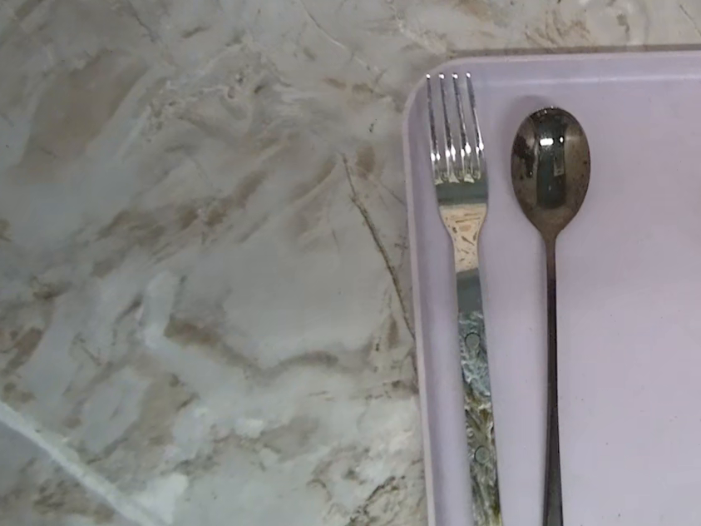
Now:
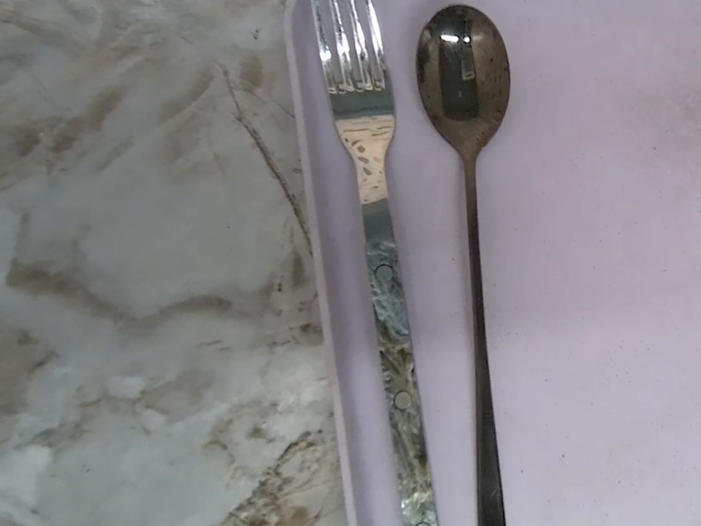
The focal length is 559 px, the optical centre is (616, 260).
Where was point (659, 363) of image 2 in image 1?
out of view
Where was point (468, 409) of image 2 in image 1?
[533, 467]
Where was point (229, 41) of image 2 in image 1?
[350, 133]
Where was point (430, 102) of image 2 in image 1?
[525, 194]
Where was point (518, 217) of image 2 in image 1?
[585, 294]
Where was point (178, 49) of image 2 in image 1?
[309, 139]
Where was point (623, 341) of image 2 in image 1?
[674, 413]
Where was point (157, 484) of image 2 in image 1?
[270, 515]
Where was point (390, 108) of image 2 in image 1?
[485, 194]
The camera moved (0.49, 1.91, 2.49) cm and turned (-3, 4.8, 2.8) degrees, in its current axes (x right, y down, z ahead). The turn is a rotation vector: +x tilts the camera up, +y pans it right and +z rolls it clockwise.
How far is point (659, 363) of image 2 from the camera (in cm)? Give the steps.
Match in image 1: out of view, so can't triangulate
Depth ~ 24.3 cm
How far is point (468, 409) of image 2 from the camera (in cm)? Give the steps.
Match in image 1: (533, 467)
Lens distortion: small, but non-square pixels can throw off triangulation
Depth ~ 22.0 cm
